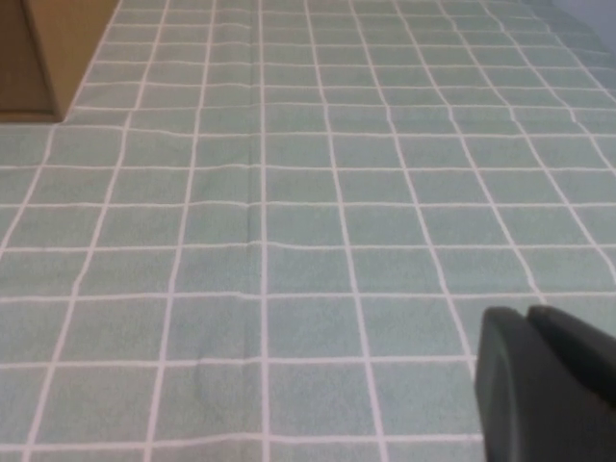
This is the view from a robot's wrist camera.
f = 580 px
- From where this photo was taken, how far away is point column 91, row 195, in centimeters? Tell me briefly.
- The depth is 37.3 cm.
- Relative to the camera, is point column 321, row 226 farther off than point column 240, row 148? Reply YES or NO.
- NO.
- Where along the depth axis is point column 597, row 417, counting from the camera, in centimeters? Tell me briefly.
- I'd estimate 7.0 cm.
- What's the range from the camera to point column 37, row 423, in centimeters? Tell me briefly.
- About 25.0 cm.
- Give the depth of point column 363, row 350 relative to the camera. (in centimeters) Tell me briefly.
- 28.9 cm.
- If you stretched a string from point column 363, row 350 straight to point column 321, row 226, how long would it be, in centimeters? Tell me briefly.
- The distance is about 9.7 cm.
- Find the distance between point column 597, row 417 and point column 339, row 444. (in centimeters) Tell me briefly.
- roughly 19.4 cm
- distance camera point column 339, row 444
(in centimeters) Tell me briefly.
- Point column 339, row 444 sits about 25.1 cm away.
